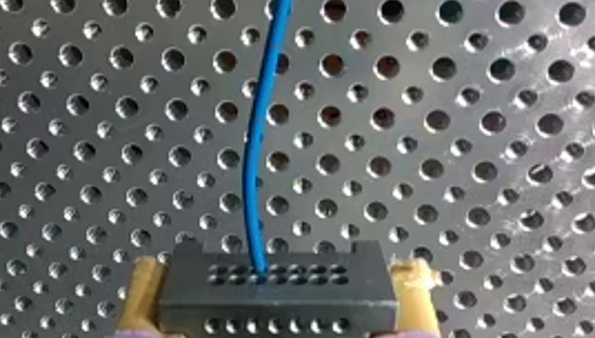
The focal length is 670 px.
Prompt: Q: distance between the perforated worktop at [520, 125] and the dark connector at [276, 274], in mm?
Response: 177 millimetres.

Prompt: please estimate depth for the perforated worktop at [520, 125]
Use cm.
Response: 26.1 centimetres.

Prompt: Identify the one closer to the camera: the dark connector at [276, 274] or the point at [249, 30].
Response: The dark connector at [276, 274].

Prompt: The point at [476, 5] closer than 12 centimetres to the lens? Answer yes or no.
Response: No.

